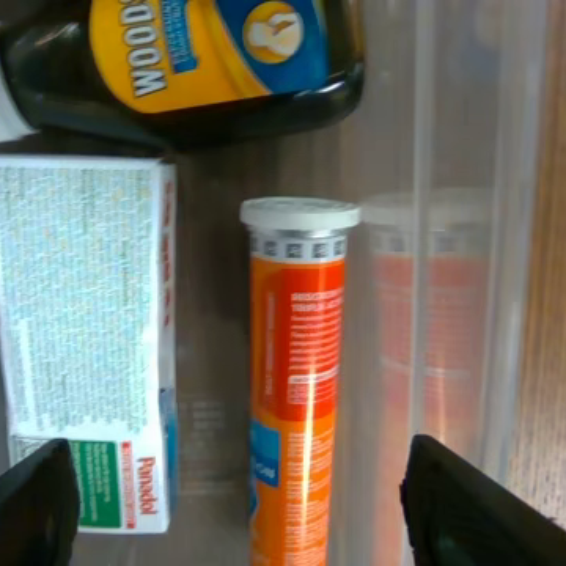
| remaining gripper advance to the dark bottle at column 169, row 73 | 0.07m |
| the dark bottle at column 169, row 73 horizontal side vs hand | left |
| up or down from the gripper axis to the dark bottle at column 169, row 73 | up |
